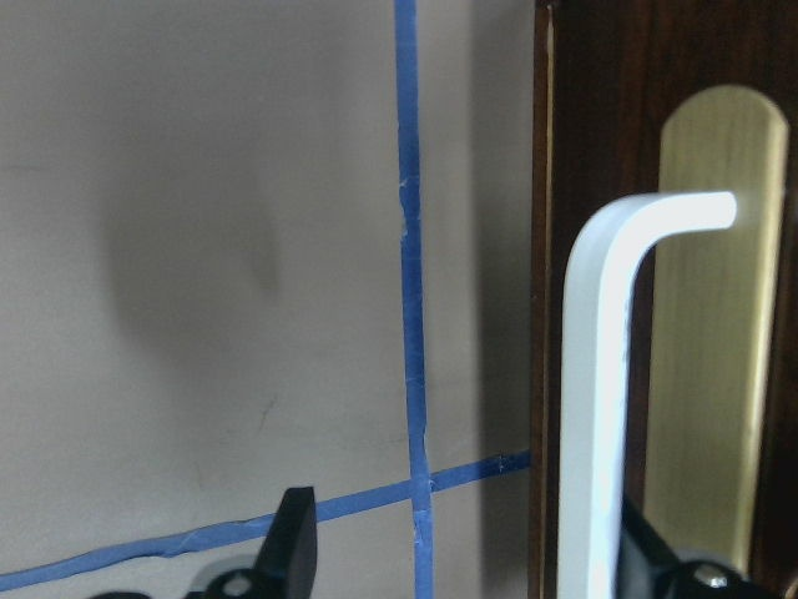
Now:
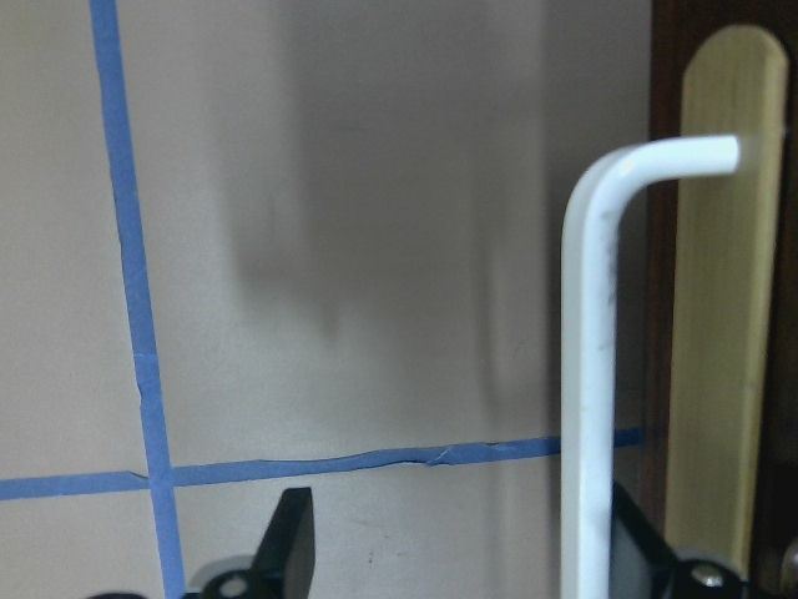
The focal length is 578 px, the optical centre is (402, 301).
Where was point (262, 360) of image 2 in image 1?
out of view
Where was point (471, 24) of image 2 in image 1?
[177, 52]
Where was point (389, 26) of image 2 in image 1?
[70, 51]
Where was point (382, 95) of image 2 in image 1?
[67, 131]
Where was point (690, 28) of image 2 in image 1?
moved
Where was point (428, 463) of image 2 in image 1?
[167, 554]
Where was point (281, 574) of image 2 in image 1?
on the gripper
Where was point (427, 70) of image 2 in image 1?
[124, 103]
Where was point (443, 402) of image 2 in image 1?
[179, 483]
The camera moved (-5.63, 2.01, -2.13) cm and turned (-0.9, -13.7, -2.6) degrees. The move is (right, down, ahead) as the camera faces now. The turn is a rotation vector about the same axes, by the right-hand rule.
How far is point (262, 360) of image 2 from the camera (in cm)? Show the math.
Match in image 1: out of view, so can't triangulate
Depth by eye ~ 26.5 cm
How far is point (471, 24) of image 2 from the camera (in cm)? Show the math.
Match in image 1: (177, 52)
Lens distortion: small
With the camera's turn undone = (177, 52) rotated by (0.9, 13.7, 2.6) degrees = (335, 50)
Shift in x = 335 - 471 = -136 px
Pixels from centre = 335 - 402 = -67 px
Depth = (focal length * move right - pixels from centre * move ahead) / shift = (578 * (-5.63) - (-67) * (-2.13)) / (-136) = (-3254.14 - 142.71) / (-136) = -3396.85 / (-136) = 25.0 cm
